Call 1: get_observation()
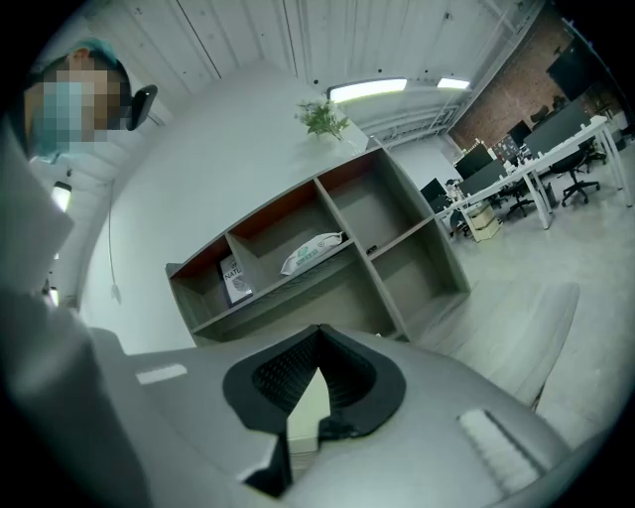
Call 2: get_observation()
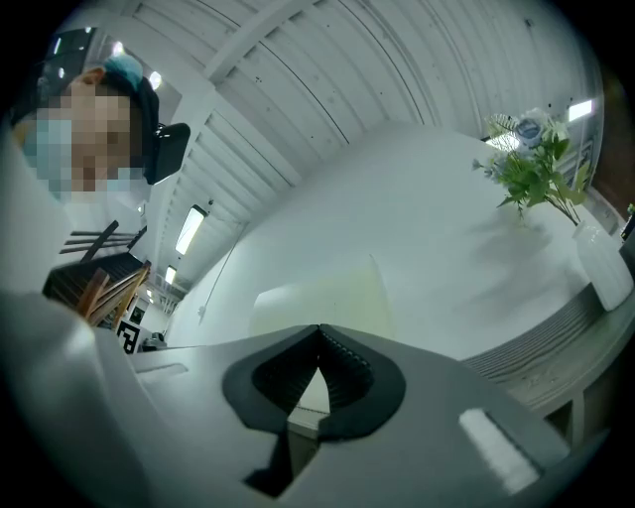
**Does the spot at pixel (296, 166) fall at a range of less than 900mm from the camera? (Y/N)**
N

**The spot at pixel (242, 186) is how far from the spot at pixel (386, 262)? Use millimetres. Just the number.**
1822

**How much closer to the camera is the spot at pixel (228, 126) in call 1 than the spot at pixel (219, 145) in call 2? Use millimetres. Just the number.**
589

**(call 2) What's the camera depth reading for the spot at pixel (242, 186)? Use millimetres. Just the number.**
1564

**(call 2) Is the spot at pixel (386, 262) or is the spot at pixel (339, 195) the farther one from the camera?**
spot at pixel (339, 195)

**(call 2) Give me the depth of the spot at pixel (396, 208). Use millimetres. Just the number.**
400

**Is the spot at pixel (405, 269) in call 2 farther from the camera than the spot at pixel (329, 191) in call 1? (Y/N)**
N

